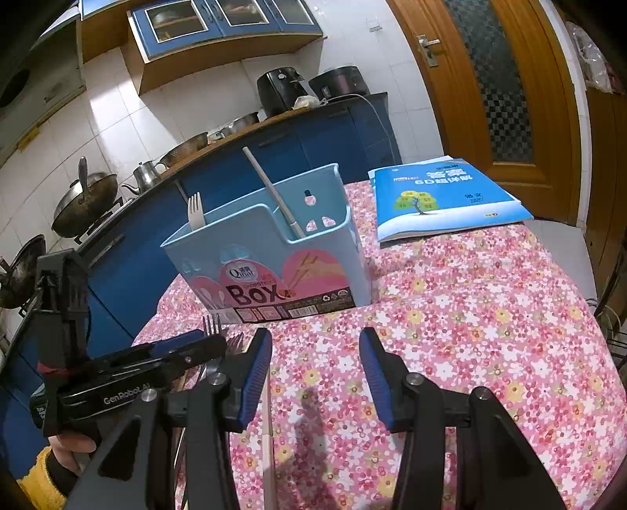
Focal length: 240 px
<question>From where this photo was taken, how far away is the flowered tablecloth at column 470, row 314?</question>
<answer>14.6 cm.</answer>
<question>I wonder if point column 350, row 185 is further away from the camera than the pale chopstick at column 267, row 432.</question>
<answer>Yes.</answer>
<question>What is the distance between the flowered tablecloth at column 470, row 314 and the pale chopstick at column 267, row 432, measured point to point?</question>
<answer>16.6 cm.</answer>
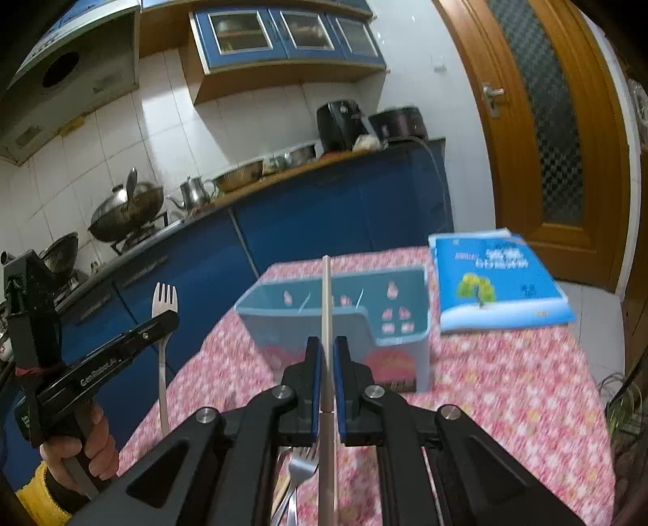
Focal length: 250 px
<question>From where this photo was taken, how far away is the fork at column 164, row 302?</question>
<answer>19.4 cm.</answer>
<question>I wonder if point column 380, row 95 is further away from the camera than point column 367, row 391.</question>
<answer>Yes.</answer>
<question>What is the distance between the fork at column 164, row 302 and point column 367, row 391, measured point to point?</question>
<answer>20.0 cm.</answer>
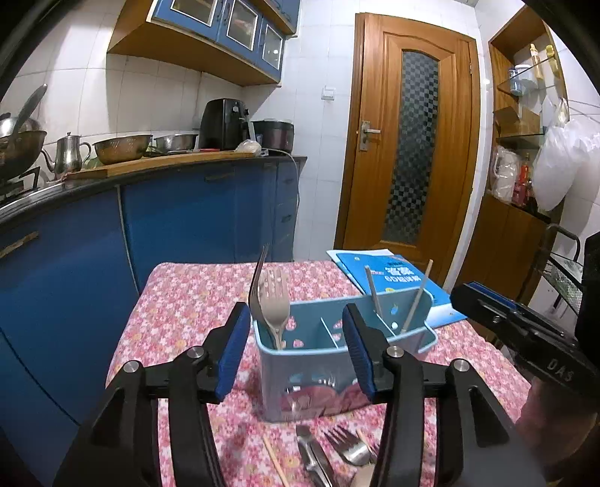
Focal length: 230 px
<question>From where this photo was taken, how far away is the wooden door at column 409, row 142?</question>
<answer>114.6 cm.</answer>
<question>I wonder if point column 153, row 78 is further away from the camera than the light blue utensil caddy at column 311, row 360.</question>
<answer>Yes.</answer>
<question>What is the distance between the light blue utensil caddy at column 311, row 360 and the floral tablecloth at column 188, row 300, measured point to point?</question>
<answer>26.8 cm.</answer>
